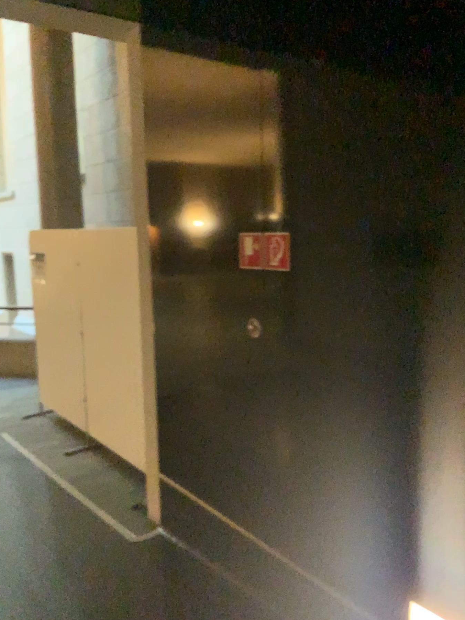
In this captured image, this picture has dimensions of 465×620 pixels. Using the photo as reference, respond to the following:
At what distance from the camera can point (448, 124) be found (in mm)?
1585

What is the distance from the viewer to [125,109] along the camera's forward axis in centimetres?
309

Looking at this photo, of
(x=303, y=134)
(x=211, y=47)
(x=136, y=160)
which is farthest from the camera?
(x=136, y=160)

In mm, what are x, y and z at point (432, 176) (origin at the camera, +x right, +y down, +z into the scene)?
(594, -397, 1643)

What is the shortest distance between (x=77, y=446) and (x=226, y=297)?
294 cm

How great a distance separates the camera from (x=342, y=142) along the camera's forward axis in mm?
1898

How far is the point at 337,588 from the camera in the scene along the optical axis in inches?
84.7

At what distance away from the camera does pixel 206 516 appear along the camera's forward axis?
3.03 metres

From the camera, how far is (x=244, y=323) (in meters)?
2.46

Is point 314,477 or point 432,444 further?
point 314,477

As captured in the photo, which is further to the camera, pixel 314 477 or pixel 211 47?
pixel 211 47

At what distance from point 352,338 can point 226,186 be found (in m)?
0.92

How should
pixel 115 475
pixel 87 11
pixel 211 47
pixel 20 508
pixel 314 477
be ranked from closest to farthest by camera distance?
pixel 314 477 → pixel 211 47 → pixel 87 11 → pixel 20 508 → pixel 115 475

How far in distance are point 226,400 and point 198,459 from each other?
574mm

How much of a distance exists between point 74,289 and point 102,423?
1169mm

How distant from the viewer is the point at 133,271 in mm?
4162

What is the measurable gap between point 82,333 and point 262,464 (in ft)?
9.24

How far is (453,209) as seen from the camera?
5.24ft

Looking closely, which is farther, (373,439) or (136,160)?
(136,160)

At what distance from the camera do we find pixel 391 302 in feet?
5.95

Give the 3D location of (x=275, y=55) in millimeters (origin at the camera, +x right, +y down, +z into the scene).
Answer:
(167, -990, 2142)

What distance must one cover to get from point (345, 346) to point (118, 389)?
113 inches

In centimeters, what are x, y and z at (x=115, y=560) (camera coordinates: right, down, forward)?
(-61, 131, 292)
